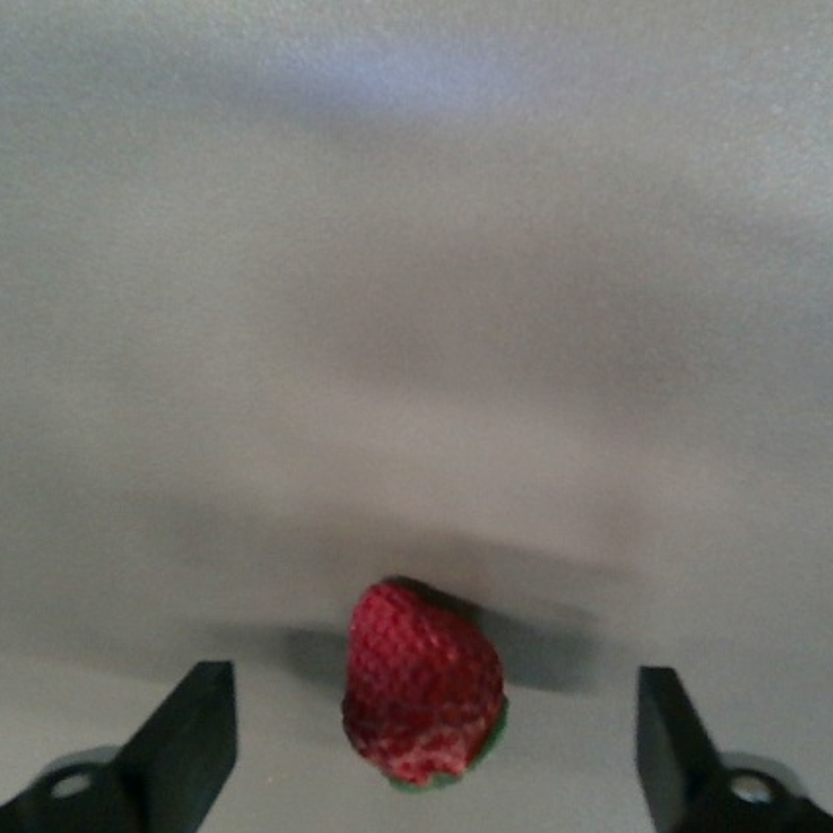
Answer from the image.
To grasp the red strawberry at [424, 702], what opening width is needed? 3 centimetres
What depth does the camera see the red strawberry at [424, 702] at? 14 centimetres
